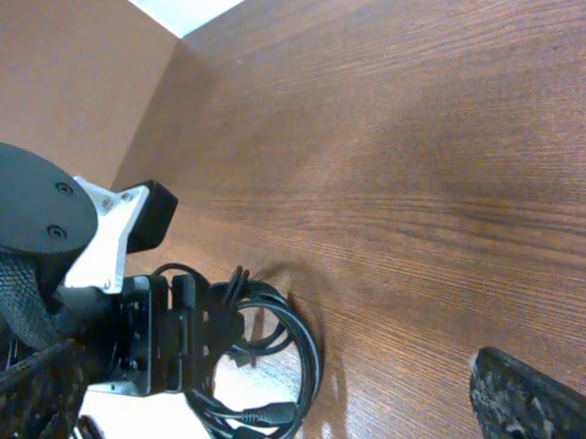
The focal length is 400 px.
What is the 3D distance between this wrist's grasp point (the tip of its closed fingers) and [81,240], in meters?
0.09

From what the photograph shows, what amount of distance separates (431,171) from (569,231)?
0.341 feet

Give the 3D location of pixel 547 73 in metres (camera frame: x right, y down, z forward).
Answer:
(0.173, -0.100, 0.273)

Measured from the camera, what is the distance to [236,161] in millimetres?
526

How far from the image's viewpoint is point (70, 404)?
0.09 meters

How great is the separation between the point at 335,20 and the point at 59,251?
18.21 inches

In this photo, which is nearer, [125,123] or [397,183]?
[397,183]

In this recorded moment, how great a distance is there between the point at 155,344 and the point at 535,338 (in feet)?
0.67

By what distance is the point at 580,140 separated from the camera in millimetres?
241

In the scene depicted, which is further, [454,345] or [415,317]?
[415,317]

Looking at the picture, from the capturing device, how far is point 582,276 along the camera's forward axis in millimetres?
214

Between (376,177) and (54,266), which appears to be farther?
(376,177)

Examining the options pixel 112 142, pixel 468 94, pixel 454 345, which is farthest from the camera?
pixel 112 142

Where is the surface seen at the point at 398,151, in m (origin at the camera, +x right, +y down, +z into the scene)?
(0.089, -0.057, 0.337)

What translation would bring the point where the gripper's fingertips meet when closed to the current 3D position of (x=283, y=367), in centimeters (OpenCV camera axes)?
(-0.5, 9.0, 23.8)

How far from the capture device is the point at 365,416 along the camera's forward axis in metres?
0.27

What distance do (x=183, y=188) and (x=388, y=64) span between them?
1.170 feet

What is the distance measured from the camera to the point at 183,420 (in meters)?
0.40

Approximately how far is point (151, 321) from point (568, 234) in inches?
9.29

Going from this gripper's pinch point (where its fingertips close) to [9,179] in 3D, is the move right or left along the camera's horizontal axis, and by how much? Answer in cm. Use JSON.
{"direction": "left", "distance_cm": 9.6}

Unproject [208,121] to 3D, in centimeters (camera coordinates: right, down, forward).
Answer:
(-13.8, -16.0, 64.2)

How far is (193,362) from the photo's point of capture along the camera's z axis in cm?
22.0

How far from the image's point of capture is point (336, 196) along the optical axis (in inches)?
14.49

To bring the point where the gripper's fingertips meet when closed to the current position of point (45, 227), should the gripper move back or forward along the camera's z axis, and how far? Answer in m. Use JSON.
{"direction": "forward", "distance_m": 0.037}

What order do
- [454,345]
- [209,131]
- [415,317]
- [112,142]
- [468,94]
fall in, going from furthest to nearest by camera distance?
[112,142] > [209,131] > [468,94] > [415,317] > [454,345]

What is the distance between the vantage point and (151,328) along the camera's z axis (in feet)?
0.68

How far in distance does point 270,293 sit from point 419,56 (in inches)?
9.98
